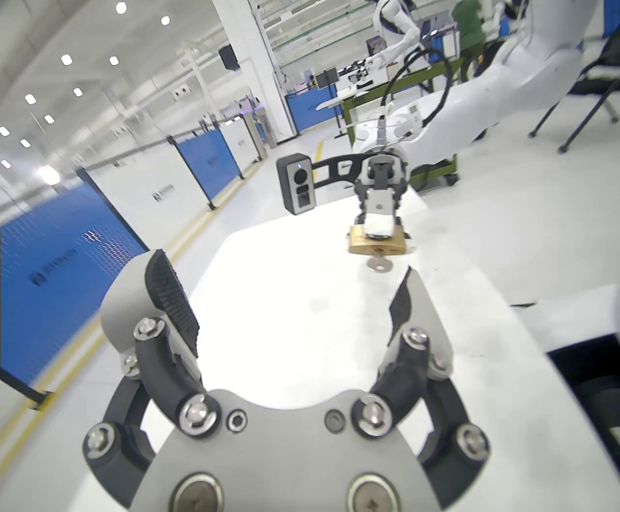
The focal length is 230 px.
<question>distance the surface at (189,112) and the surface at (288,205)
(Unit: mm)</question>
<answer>Approximately 6065 millimeters.</answer>
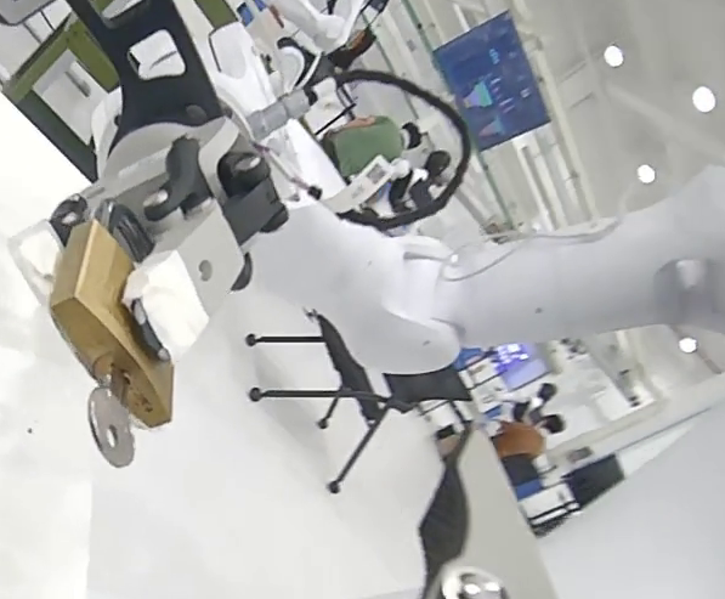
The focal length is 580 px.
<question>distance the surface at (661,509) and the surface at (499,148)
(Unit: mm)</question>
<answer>Approximately 5684 millimeters.</answer>
